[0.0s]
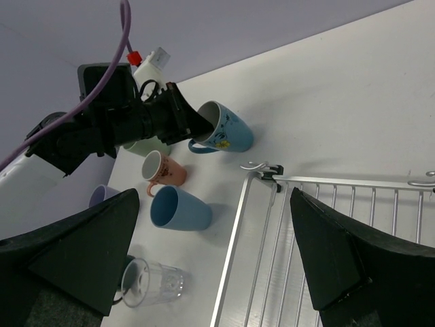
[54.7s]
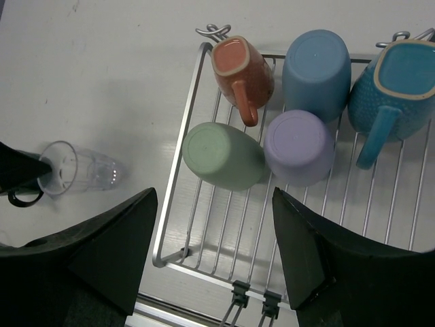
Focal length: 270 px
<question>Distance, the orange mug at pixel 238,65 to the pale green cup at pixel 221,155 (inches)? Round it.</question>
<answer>Best guess: 4 in.</answer>
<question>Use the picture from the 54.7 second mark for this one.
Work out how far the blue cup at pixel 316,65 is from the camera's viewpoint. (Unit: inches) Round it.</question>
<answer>Estimated at 9 in.</answer>
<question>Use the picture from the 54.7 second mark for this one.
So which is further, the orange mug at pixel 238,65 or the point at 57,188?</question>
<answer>I think the point at 57,188.</answer>
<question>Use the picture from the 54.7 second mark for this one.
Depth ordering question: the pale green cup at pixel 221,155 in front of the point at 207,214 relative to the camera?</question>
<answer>yes</answer>
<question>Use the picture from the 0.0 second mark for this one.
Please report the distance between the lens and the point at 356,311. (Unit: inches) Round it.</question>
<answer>About 3 in from the camera.</answer>
